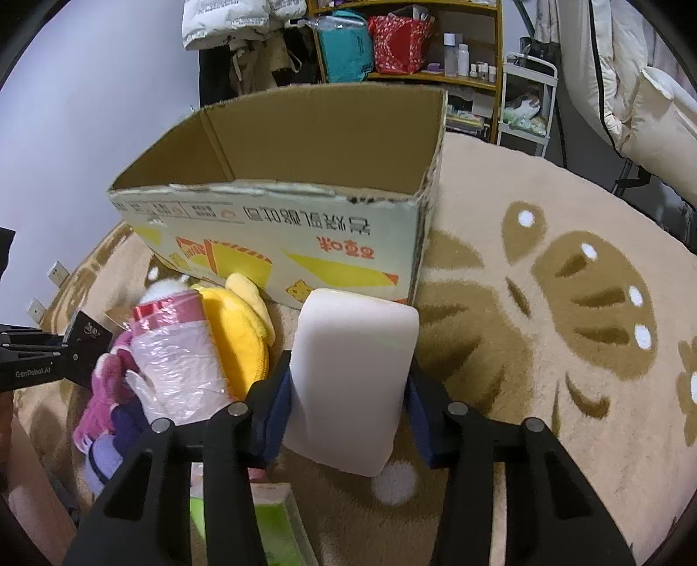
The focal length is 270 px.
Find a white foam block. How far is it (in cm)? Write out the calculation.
Pixel: (354, 345)
Opposite edges: (290, 369), (403, 394)
Span in pixels = √((403 − 290)² + (394 − 369)²) = 116 px
Real span ≈ 4.5 cm
Depth = focal length × real span ÷ span in pixels = 270 × 4.5 ÷ 116 = 10.5 cm
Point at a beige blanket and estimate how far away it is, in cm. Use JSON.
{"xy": [555, 301], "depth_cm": 16.1}
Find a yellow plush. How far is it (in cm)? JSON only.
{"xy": [238, 284], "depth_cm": 16.5}
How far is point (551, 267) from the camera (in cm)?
17.8
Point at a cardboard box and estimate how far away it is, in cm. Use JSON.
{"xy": [299, 189], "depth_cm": 8.8}
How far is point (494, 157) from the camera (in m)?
0.300
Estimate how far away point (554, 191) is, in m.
0.245
